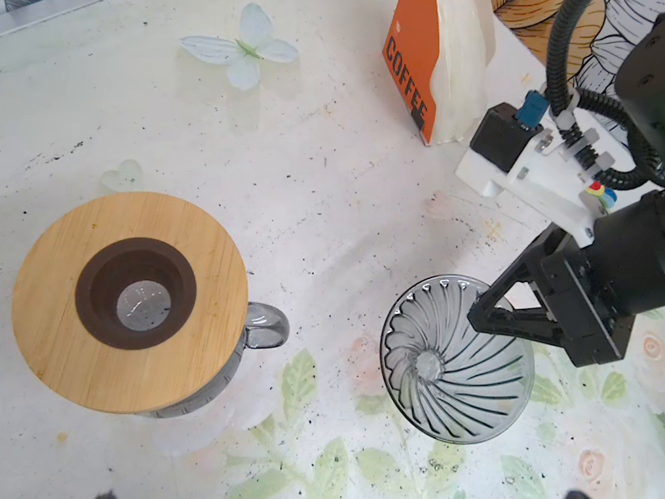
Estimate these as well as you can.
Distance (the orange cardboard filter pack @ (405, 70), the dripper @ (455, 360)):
30.0 centimeters
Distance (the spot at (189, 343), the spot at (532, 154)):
21.9 centimeters
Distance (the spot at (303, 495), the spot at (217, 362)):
14.5 centimeters
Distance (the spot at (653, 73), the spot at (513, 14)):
57.3 centimeters
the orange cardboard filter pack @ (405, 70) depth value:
48.6 centimeters
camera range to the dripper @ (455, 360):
34.1 centimeters
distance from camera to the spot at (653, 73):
17.7 centimeters
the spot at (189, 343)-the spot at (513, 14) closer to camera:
the spot at (189, 343)
